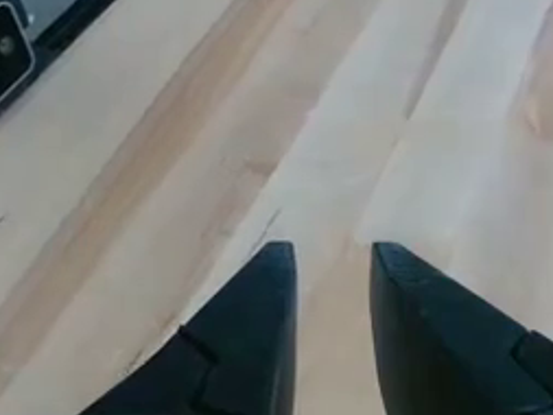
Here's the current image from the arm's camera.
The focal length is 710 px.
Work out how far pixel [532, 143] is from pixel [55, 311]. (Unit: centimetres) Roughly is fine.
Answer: 23 centimetres
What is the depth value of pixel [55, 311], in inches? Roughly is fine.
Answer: 12 inches
